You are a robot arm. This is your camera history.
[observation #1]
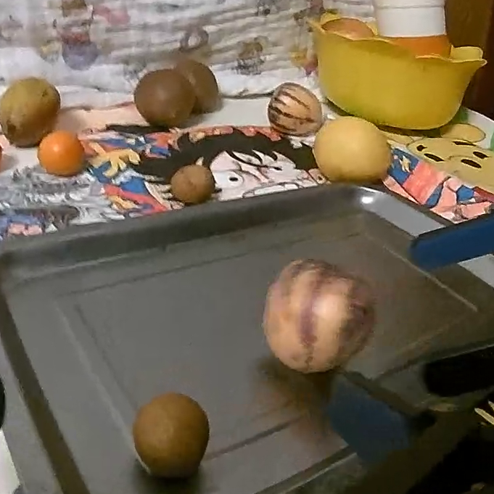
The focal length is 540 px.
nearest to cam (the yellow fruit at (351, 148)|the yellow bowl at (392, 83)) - The yellow fruit.
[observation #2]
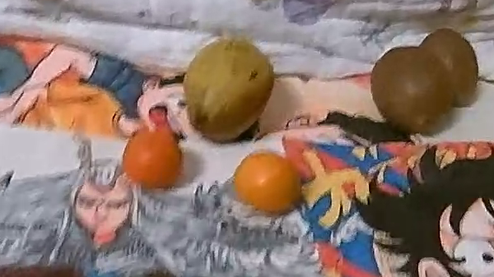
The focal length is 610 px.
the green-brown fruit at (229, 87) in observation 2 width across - 0.054 m.
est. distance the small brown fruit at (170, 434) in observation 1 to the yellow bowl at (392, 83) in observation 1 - 0.464 m.
